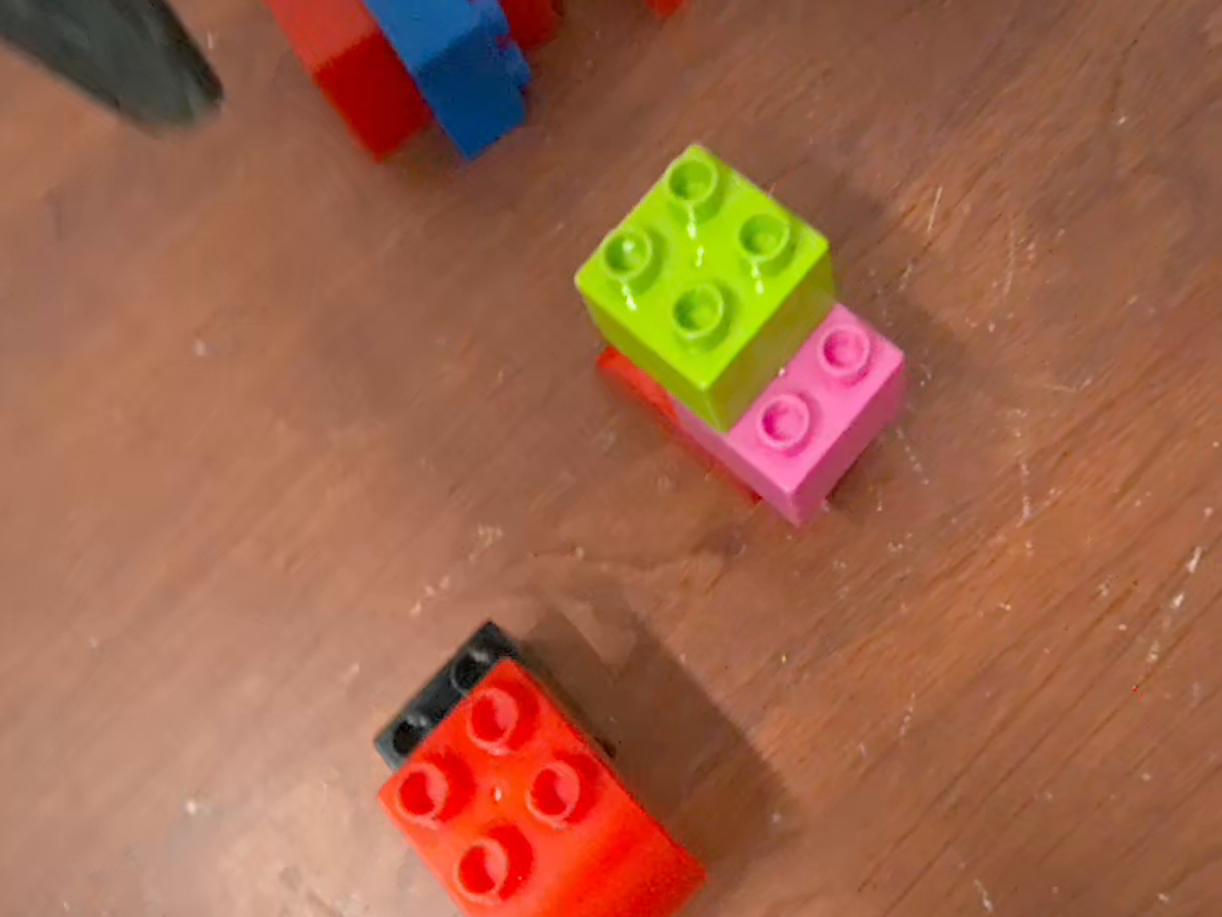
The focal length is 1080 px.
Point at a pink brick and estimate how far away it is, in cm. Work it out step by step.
Pixel: (838, 391)
Endpoints: (734, 474), (861, 320)
Size in pixels = √((861 − 734)² + (474 − 320)²) = 200 px
True size ≈ 3.3 cm
Depth = focal length × true size / size in pixels = 1080 × 3.3 / 200 = 17.8 cm
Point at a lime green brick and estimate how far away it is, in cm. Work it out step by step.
Pixel: (710, 277)
Endpoints: (628, 214), (792, 354)
Size in pixels = √((792 − 628)² + (354 − 214)²) = 216 px
True size ≈ 3.4 cm
Depth = focal length × true size / size in pixels = 1080 × 3.4 / 216 = 17.0 cm
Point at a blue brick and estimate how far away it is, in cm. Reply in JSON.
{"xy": [455, 44], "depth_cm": 23.5}
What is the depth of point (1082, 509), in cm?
21.2
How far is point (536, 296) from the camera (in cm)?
24.5
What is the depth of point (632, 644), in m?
0.219
